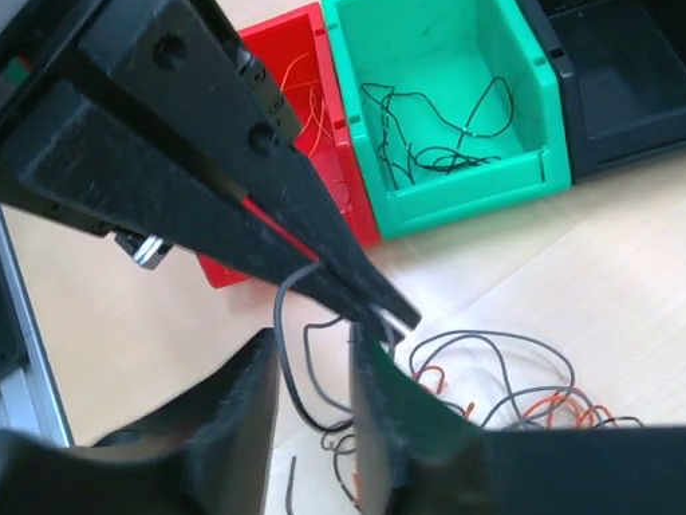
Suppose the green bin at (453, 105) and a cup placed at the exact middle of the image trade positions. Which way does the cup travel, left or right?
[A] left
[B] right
B
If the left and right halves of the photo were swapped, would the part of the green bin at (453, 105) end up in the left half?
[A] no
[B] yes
B
